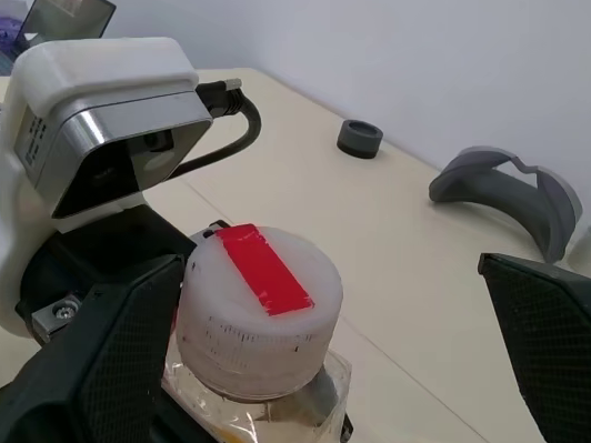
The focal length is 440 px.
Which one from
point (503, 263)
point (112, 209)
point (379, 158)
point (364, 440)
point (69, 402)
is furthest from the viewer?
point (379, 158)

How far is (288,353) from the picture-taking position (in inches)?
3.80

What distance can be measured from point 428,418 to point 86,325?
0.291 metres

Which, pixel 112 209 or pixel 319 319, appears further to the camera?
pixel 112 209

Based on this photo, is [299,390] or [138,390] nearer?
[138,390]

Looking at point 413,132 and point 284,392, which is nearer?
point 284,392

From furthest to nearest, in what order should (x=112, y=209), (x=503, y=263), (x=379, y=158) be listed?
(x=379, y=158)
(x=112, y=209)
(x=503, y=263)

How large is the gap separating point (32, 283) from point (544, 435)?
0.141 metres

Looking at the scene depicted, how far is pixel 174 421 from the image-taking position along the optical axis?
11.2cm

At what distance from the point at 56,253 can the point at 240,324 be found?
0.074 meters

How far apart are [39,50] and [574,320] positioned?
0.118 metres

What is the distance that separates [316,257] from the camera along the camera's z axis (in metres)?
0.113

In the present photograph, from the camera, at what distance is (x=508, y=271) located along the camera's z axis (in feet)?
0.298

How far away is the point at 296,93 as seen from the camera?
793 mm

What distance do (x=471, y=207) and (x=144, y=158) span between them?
55.2 centimetres

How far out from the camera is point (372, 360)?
332 millimetres

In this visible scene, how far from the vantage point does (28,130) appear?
0.103m

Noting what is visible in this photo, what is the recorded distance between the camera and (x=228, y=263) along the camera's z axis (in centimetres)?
10.7

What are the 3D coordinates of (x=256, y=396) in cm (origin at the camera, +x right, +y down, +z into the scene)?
(-0.9, 4.2, 10.3)

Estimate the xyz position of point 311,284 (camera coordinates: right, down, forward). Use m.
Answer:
(0.004, 0.015, 0.105)

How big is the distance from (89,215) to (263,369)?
0.082 metres

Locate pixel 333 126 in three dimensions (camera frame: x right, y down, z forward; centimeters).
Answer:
(6.3, -15.4, 71.4)

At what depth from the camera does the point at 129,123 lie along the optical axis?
101 millimetres
